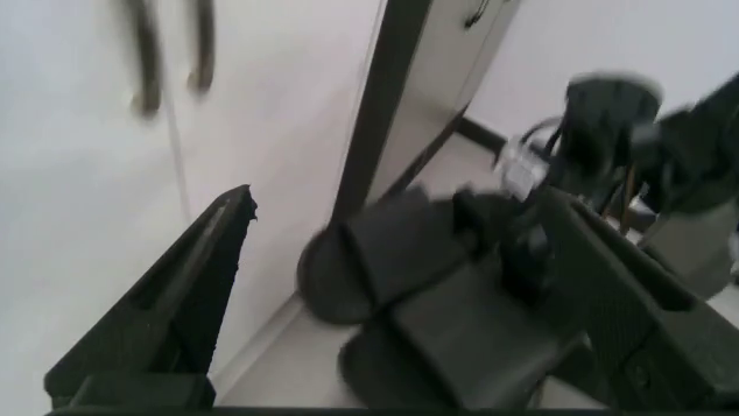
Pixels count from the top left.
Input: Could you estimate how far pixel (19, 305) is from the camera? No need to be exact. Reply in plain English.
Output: Estimated at 20 cm.
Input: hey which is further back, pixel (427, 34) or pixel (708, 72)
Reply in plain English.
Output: Pixel (708, 72) lies farther out.
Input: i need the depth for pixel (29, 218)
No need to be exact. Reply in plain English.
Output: Looks like 19 cm.
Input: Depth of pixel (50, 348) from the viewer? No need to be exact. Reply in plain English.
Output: Maybe 23 cm.
